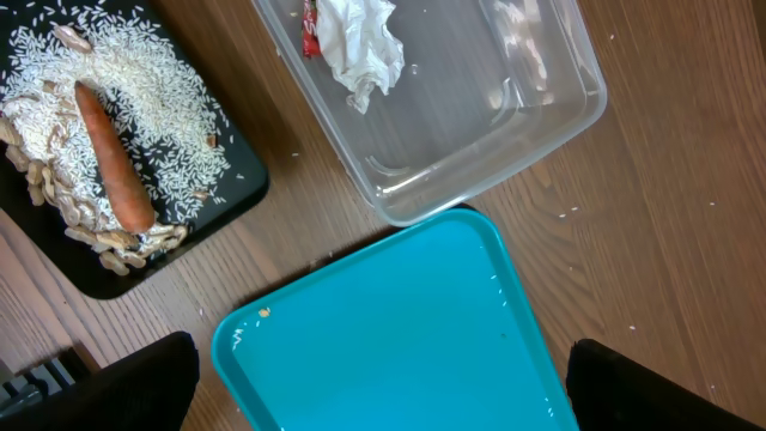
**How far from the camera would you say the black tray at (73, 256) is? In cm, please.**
33.2 cm.

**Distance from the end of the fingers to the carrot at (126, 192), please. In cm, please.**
30.5 cm.

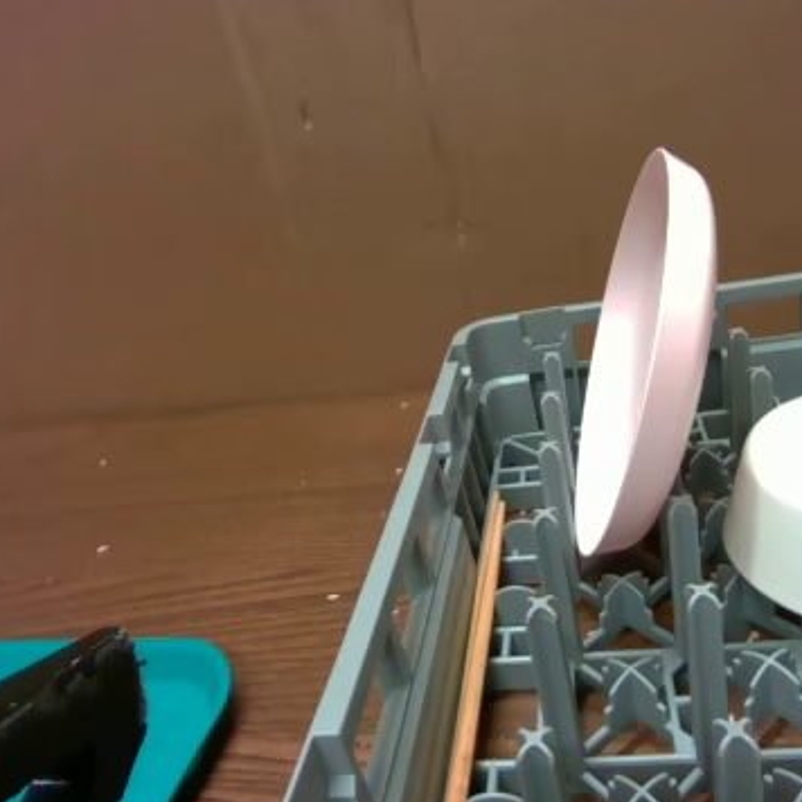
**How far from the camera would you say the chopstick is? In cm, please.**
33.0 cm.

